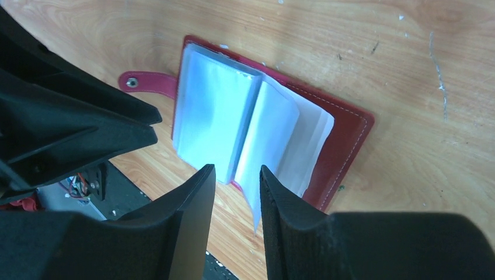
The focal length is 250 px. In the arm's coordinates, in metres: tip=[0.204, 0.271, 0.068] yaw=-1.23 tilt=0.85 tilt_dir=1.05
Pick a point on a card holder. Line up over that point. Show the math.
Card holder: pixel (355, 119)
Spot straight below the gripper: (270, 154)
Offset right in the picture ≈ 0.053 m
Offset up in the picture ≈ 0.030 m
Picture right, in the arm's axes = (cos(yaw), sin(yaw)) = (cos(-1.23), sin(-1.23)) = (0.334, -0.942)
Picture up, in the arm's axes = (-sin(yaw), cos(yaw)) = (0.942, 0.334)
Move = offset right * picture right + offset up * picture up = 0.053 * (0.334, -0.942) + 0.030 * (0.942, 0.334) = (0.046, -0.040) m
Target = tip + move = (0.204, 0.271) + (0.046, -0.040) = (0.250, 0.231) m
Distance to move = sqrt(0.046^2 + (-0.040)^2) = 0.061 m
Lined up already (within 0.02 m)? 0.061 >= 0.02, so no
